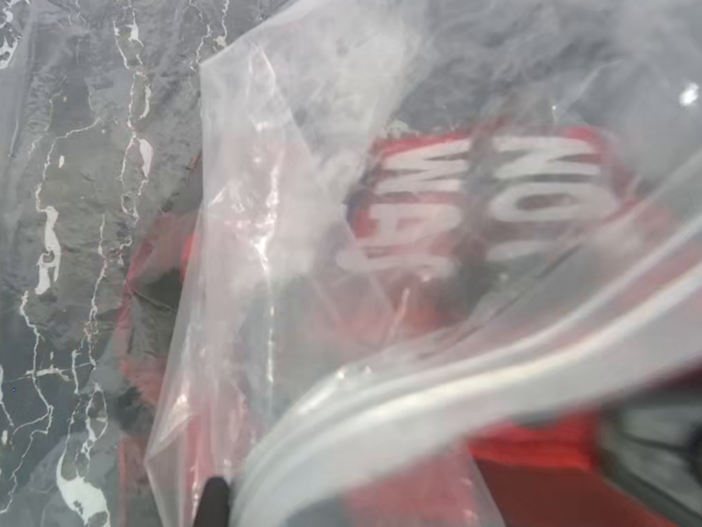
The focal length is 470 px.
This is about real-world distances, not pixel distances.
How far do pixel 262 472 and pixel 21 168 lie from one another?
10.21 inches

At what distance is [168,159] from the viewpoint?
0.927 feet

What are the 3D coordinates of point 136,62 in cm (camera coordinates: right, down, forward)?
(-15.1, -13.3, 29.8)

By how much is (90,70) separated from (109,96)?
0.026 metres

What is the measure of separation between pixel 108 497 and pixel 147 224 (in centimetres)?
14.1

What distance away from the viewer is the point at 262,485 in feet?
0.294

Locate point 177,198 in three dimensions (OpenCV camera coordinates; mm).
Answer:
(-108, -38, 274)

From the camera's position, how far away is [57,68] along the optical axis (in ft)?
0.907

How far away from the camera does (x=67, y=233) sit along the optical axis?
24.5 cm

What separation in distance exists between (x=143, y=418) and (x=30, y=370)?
2.57 inches

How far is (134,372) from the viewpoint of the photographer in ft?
0.775

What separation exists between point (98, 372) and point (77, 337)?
22mm

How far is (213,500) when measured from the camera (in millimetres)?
83

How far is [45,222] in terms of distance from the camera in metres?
0.242

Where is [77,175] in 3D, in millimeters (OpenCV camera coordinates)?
(-170, -51, 258)

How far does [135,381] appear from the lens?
0.771 ft

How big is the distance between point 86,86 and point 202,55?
0.086m

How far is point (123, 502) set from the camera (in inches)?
8.52
